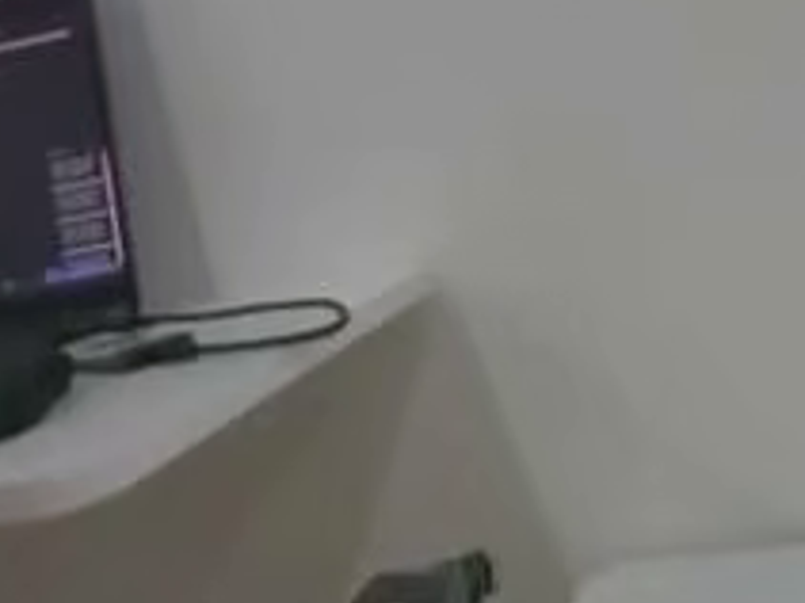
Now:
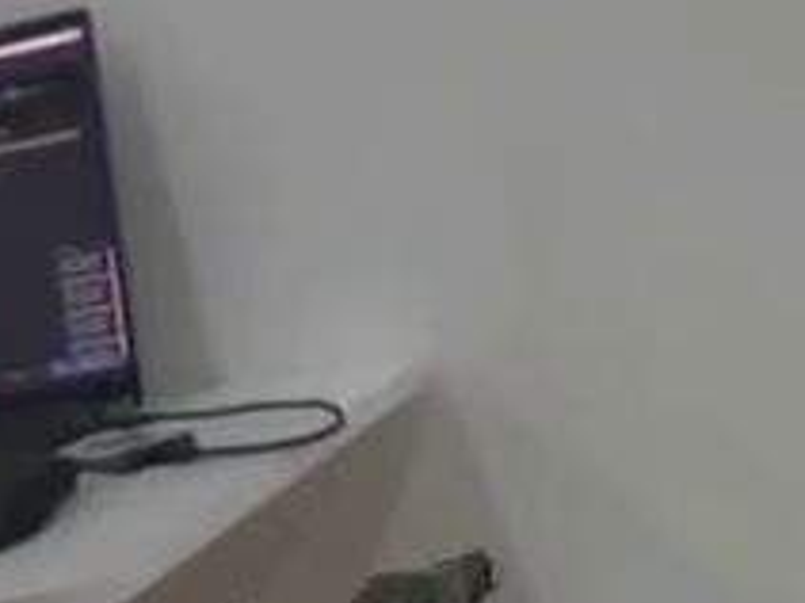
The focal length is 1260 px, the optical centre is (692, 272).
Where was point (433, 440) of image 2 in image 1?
[439, 350]
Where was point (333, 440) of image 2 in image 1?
[337, 338]
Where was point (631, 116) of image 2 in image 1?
[642, 11]
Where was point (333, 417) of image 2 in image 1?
[337, 315]
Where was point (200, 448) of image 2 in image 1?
[199, 346]
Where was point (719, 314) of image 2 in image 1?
[732, 217]
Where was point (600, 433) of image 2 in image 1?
[610, 340]
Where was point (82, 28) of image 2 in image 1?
out of view
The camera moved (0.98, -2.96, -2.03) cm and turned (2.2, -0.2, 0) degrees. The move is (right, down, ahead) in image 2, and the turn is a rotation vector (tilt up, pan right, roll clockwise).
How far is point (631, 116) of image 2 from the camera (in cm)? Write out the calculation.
In image 1: (642, 11)
Lens distortion: small
With the camera's turn undone = (642, 11) rotated by (-2.2, 0.2, 0) degrees = (647, 61)
Shift in y = 61 - 116 = -55 px
Pixels from centre = 61 - 272 = -211 px
Depth = (focal length * move down - pixels from centre * move ahead) / shift = (1260 * (-2.96) - (-211) * (-2.03)) / (-55) = (-3729.6 - 428.33) / (-55) = -4157.93 / (-55) = 75.6 cm
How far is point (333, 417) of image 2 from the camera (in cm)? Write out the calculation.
In image 1: (337, 315)
Lens distortion: small
With the camera's turn undone = (337, 315) rotated by (-2.2, 0.2, 0) degrees = (341, 363)
Shift in y = 363 - 417 = -54 px
Pixels from centre = 363 - 272 = 91 px
Depth = (focal length * move down - pixels from centre * move ahead) / shift = (1260 * (-2.96) - 91 * (-2.03)) / (-54) = (-3729.6 - (-184.73)) / (-54) = -3544.87 / (-54) = 65.6 cm
